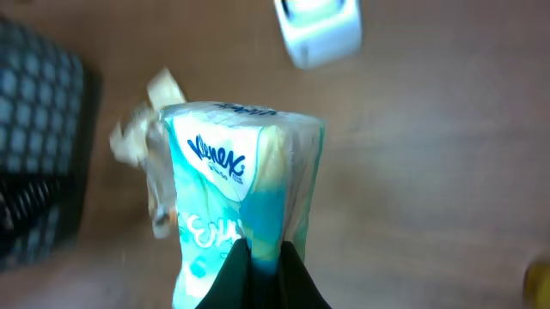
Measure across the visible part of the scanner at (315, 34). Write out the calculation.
Real size ≈ 9.5 cm
Edges: (282, 34), (362, 34)
Size in the image = 362 - 282 = 80 px
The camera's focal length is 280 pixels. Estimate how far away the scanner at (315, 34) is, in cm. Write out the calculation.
Distance from the camera = focal length · real size / size in the image = 280 · 9.5 / 80 = 33.2 cm
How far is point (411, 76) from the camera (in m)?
0.333
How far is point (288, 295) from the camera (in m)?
0.060
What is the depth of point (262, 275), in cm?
7.5
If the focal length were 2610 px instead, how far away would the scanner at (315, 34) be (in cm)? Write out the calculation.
Distance from the camera = focal length · real size / size in the image = 2610 · 9.5 / 80 = 309.9 cm
